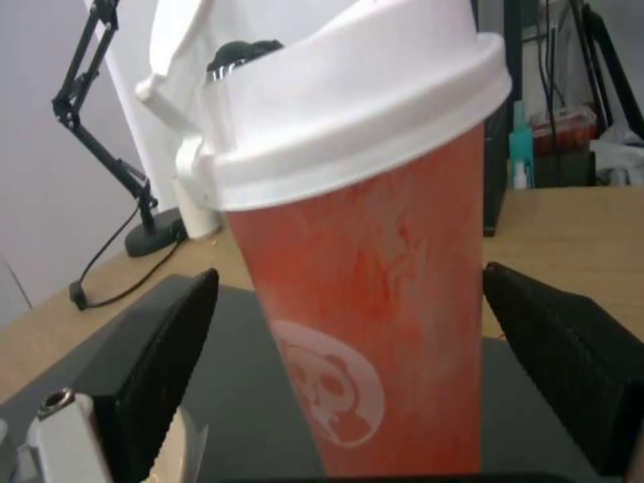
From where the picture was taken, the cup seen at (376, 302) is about 81 millimetres away.
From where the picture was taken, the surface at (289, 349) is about 99 millimetres away.
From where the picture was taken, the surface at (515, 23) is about 881 millimetres away.
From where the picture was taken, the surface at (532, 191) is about 446 millimetres away.
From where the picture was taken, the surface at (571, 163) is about 795 millimetres away.
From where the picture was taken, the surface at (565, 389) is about 85 millimetres away.
